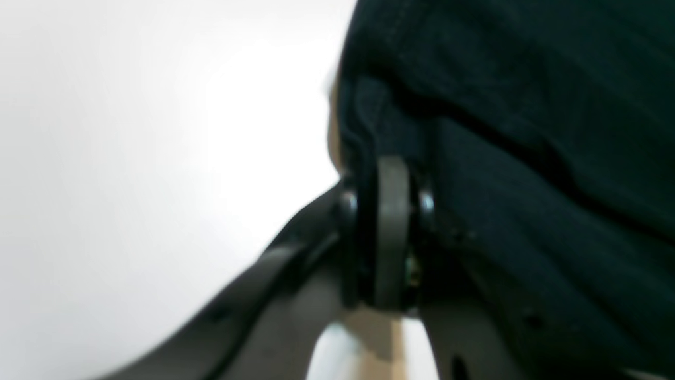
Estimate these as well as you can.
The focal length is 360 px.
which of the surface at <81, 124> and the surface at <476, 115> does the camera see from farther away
surface at <476, 115>
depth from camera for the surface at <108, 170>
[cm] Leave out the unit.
12.3
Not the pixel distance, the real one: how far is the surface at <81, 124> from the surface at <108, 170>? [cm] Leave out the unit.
1.8
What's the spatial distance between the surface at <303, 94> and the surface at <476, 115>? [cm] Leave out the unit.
7.2
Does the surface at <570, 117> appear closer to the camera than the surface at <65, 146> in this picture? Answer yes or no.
no
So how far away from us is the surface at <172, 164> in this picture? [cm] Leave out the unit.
12.7
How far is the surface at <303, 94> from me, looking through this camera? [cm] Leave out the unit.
14.5
